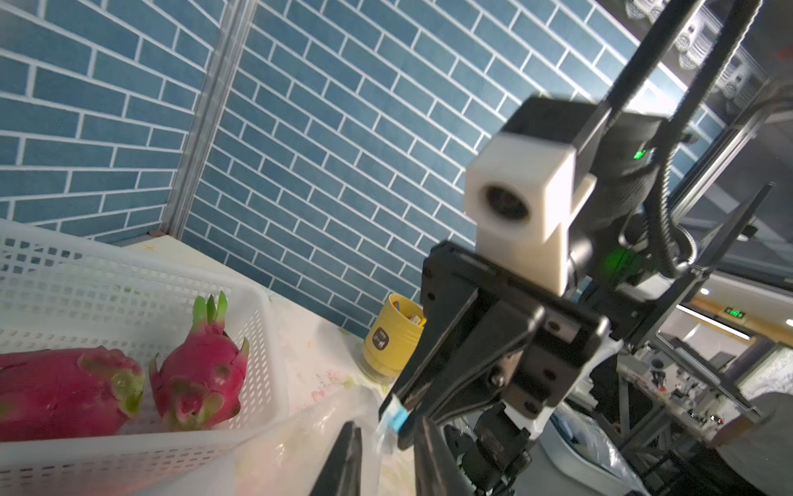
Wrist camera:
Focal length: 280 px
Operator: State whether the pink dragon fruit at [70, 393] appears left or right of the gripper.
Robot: left
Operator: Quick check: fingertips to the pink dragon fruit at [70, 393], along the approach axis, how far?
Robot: 0.089 m
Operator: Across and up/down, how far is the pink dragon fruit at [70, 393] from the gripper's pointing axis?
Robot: left by 0.250 m, then down by 0.093 m
